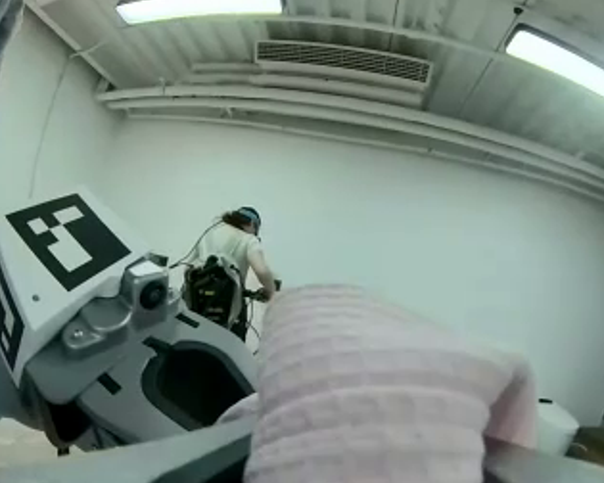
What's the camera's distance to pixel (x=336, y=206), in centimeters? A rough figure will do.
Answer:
247
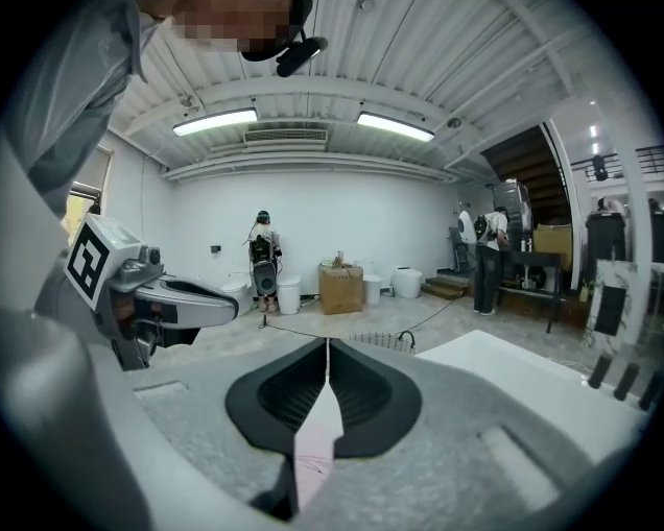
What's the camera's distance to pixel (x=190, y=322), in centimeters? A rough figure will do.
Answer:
12
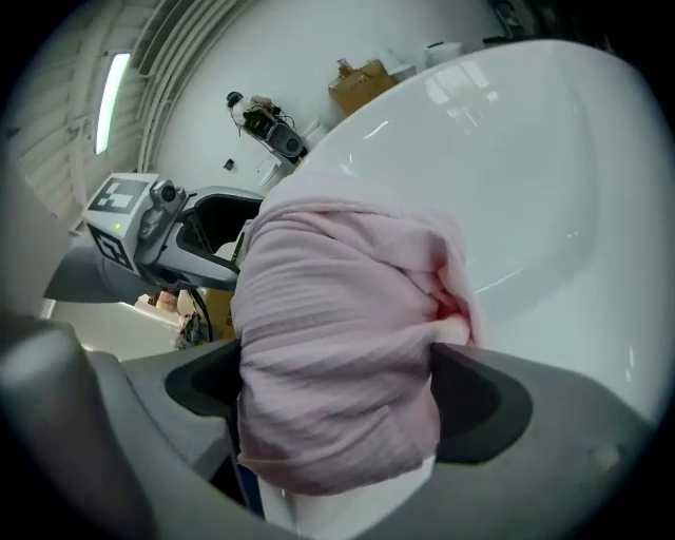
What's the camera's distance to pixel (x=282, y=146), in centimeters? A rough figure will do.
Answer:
164
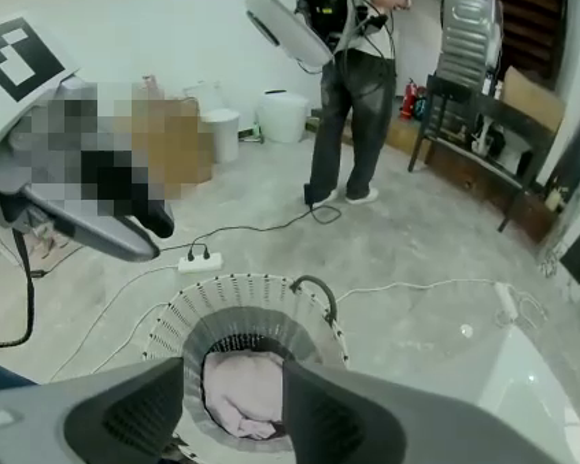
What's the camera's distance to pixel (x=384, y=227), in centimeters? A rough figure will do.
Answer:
130
